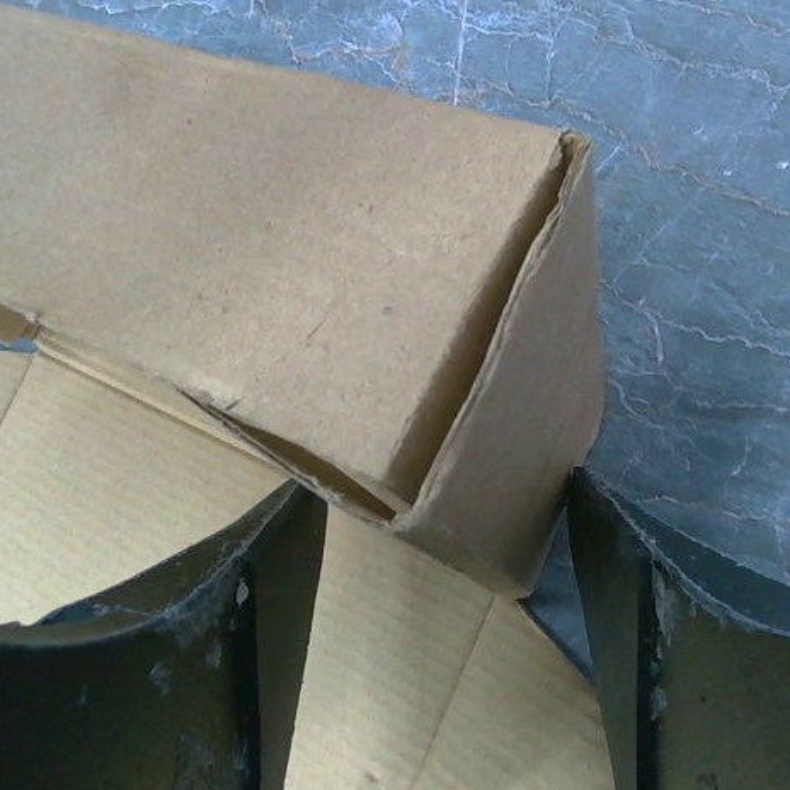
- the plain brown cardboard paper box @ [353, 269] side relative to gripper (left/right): left
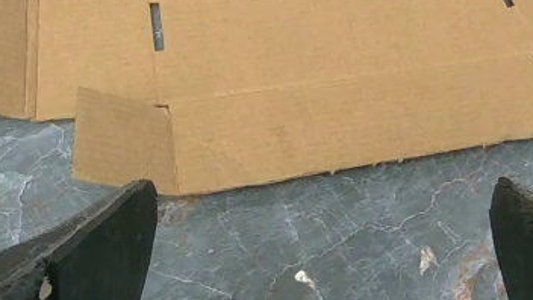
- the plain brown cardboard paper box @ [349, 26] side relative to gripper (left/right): right
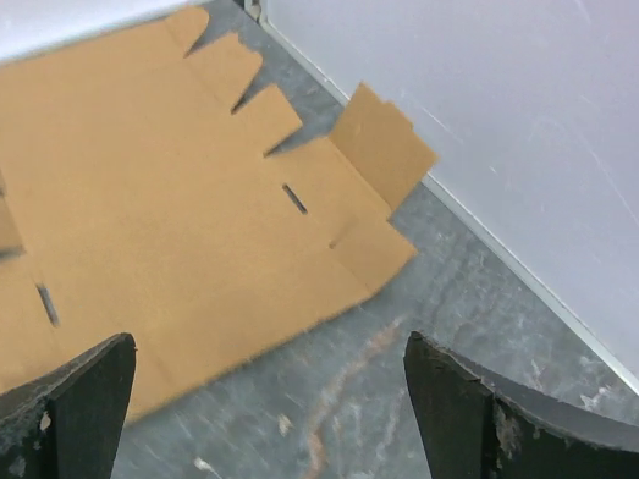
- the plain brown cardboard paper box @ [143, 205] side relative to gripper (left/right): left
